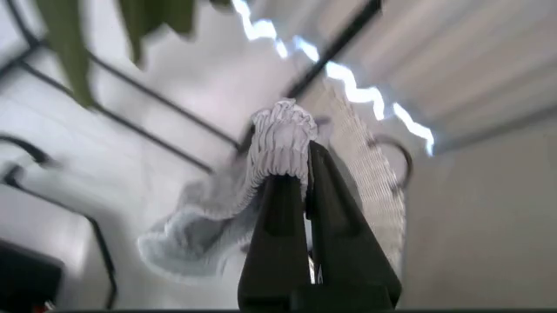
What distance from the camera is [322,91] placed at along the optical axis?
0.740 metres

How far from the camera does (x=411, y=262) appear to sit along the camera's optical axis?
117.2 cm

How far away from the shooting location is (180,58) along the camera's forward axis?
1072 mm

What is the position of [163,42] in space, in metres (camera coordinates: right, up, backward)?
(-0.427, 0.430, -1.064)

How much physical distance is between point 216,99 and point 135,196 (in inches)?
18.00

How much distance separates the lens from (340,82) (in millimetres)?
1424

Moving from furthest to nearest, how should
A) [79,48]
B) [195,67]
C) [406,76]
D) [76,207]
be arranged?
[406,76]
[195,67]
[76,207]
[79,48]

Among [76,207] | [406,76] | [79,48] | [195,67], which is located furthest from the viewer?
[406,76]

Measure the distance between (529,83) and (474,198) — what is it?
21.04 inches

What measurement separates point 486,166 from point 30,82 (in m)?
1.633

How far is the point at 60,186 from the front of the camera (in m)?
0.783

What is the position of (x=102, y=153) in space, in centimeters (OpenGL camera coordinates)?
(-52.9, 0.5, -85.2)

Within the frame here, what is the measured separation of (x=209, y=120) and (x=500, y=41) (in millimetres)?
1126

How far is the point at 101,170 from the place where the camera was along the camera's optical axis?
0.838 m

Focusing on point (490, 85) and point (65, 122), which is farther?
point (490, 85)

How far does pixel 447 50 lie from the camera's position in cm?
113.5

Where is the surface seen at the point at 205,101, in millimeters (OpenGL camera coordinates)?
(-263, 203, -1062)

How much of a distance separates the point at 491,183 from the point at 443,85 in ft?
1.610

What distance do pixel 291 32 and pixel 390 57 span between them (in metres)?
0.464

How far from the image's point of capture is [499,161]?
107.4 cm

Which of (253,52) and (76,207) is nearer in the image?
(76,207)

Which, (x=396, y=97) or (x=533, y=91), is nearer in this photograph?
(x=533, y=91)

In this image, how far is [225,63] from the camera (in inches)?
45.45
